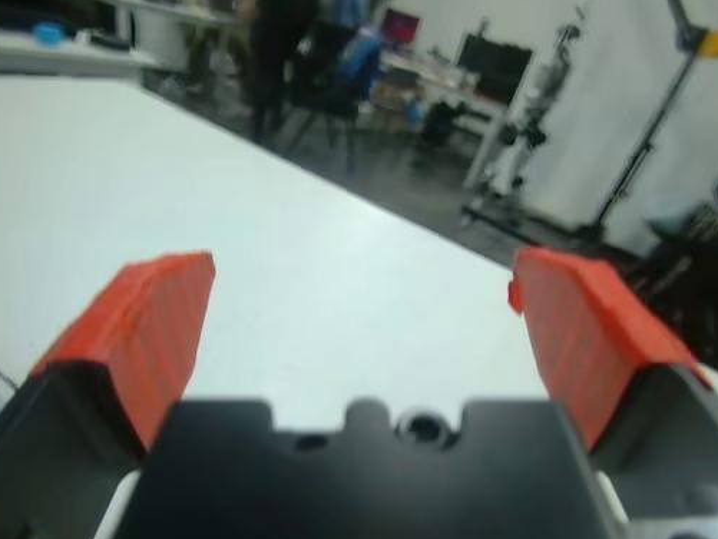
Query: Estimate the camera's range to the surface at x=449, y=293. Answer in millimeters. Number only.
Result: 483
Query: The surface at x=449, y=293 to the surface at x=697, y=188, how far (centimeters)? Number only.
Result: 234.6
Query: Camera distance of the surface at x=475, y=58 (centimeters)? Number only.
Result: 247.2
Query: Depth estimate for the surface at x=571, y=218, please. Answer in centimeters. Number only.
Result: 247.9
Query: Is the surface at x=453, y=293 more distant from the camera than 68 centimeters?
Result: No
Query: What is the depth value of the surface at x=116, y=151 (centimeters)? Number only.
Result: 54.6
